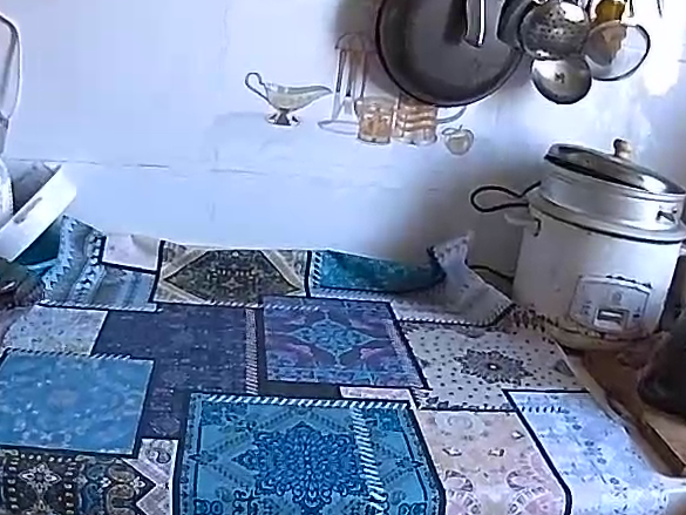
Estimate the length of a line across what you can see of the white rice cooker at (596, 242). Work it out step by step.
Physical size ~ 24.7 cm
Edges: (516, 216), (675, 269)
Size in pixels = sqrt((675 - 516)**2 + (269 - 216)**2) = 168 px
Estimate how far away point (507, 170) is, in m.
1.15
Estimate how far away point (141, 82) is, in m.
1.00
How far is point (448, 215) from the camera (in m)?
1.16
